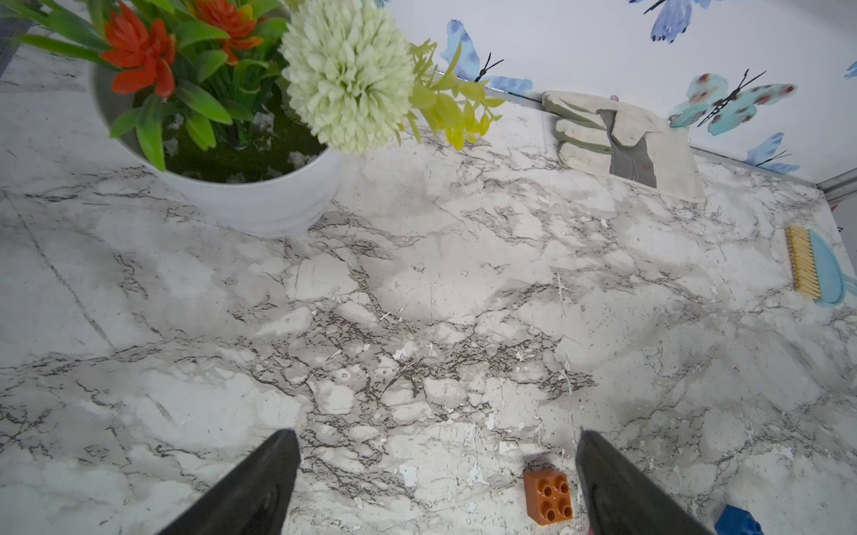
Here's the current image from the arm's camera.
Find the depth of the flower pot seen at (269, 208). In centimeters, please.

18.4 centimeters.

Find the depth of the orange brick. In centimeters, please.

25.2 centimeters.

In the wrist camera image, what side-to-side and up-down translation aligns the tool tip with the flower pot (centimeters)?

Left: 10.0 centimeters; up: 3.8 centimeters.

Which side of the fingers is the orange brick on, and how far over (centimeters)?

Right: 9.5 centimeters.

